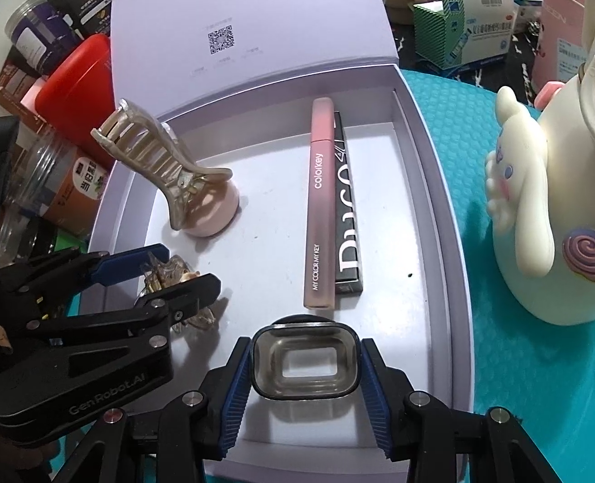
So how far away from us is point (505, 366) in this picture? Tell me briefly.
11.4 cm or so.
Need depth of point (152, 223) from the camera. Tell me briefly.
I'd say 22.2 cm.
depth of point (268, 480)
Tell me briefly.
It's roughly 8.1 cm from the lens.
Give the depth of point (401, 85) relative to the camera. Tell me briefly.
It's 14.1 cm away.
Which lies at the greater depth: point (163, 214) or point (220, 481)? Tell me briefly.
Farther: point (163, 214)
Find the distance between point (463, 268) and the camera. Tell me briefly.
I'd say 9.1 cm.
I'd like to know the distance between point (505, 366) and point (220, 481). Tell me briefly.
That's roughly 19.5 cm.
